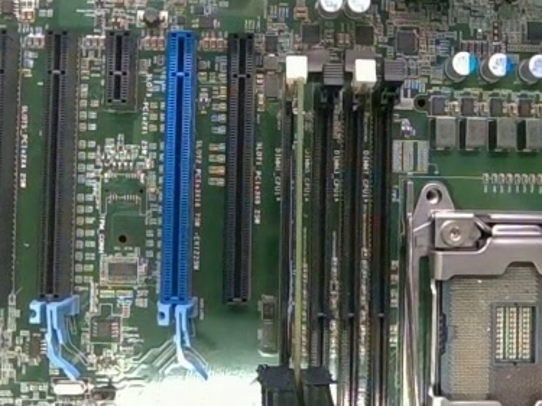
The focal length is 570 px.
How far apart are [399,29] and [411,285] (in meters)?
0.089

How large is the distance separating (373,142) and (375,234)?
0.104 feet

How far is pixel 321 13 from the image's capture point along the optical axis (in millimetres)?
194

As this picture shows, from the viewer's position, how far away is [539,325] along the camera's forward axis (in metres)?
0.197

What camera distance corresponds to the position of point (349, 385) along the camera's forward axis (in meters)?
0.197

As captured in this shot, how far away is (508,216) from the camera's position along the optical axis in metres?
0.196

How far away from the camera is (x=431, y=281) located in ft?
0.642

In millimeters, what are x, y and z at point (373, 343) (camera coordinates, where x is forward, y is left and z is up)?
(197, -35, -48)

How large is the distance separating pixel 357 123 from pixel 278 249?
2.01 inches

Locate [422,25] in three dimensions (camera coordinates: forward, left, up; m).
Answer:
(0.197, -0.053, 0.063)

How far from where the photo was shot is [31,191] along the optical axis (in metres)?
0.195

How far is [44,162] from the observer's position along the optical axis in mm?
194

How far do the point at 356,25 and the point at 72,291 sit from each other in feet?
0.441

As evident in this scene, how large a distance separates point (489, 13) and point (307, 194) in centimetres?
9.1

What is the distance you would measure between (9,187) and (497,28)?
0.179 metres

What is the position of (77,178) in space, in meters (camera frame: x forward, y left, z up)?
(0.195, 0.067, 0.009)

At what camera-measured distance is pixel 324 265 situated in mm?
196

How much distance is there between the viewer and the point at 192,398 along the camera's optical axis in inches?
7.79
